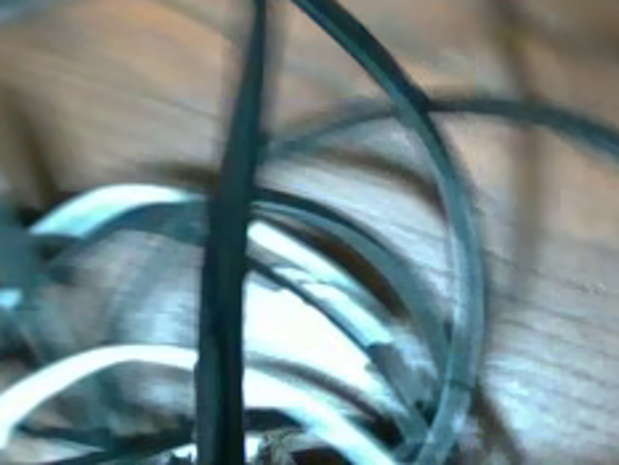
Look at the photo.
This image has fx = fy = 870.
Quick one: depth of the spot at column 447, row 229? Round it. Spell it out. eighteen centimetres
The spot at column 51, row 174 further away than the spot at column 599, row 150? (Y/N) Y
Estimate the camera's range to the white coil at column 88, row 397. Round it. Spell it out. twenty-one centimetres
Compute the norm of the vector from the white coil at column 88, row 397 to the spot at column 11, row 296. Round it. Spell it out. three centimetres
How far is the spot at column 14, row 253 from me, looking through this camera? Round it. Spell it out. twenty-one centimetres
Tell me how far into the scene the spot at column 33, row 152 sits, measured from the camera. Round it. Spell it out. twenty centimetres
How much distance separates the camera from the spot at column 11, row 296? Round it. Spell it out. twenty-one centimetres
